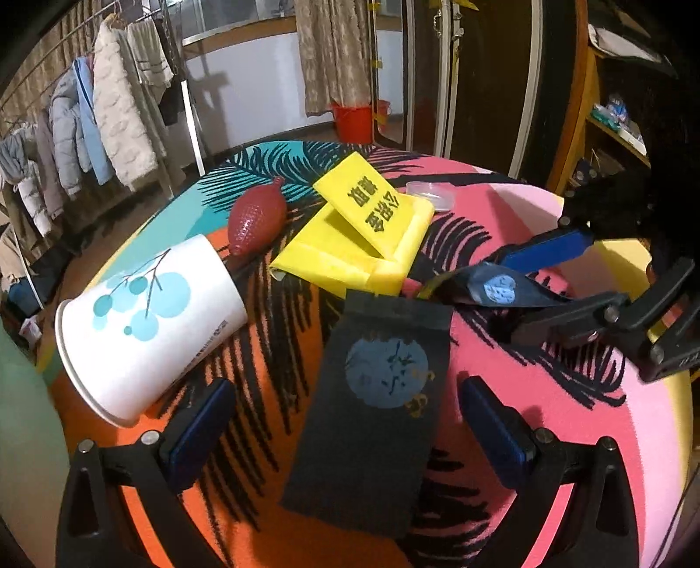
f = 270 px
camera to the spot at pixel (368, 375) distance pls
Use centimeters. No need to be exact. Around 11 centimeters.
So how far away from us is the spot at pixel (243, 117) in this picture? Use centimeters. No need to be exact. Somewhere near 147 centimeters.
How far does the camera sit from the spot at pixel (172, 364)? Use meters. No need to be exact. Depth: 0.09 meters.
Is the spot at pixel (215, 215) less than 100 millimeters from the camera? no
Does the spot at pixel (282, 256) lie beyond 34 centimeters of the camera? no
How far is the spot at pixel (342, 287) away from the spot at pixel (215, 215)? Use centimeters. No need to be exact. 16 centimeters
